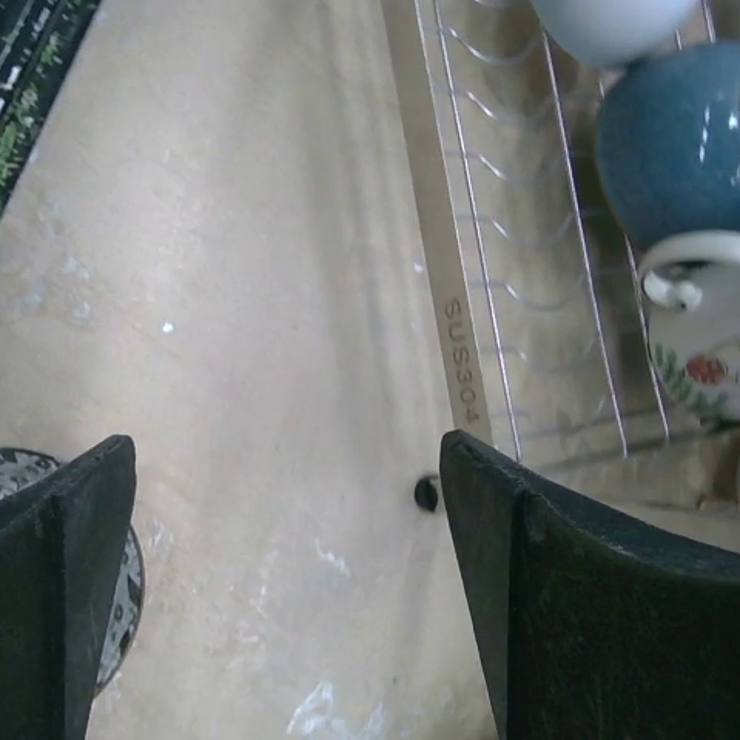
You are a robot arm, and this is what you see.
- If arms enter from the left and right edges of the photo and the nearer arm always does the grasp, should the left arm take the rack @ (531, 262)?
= no
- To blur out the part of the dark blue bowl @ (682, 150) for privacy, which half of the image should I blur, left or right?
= right
